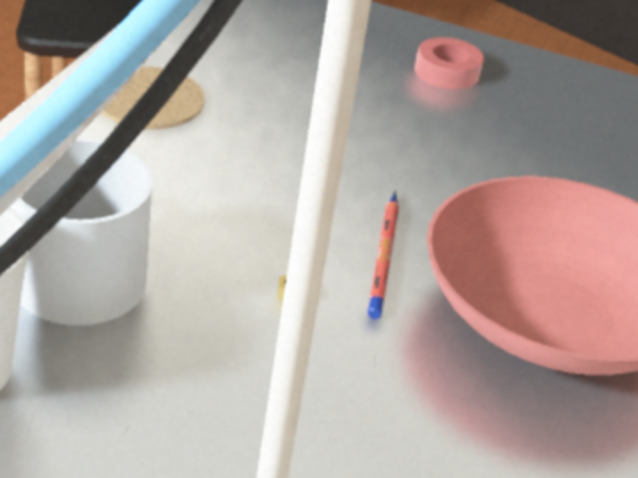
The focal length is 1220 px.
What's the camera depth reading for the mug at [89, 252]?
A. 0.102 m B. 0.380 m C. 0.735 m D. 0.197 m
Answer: C
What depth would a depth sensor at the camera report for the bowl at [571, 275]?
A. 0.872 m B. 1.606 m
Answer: A
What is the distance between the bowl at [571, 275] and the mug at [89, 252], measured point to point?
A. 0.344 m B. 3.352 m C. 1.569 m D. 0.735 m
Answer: A
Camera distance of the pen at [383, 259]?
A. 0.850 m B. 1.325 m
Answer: A
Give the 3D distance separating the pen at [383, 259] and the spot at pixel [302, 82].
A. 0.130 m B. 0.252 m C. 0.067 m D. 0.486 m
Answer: B
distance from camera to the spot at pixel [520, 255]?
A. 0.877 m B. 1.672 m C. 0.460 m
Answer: A
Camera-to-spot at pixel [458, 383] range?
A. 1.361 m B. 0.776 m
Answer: B
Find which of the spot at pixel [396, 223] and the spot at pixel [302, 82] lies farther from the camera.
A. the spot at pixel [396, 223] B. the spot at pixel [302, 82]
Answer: B
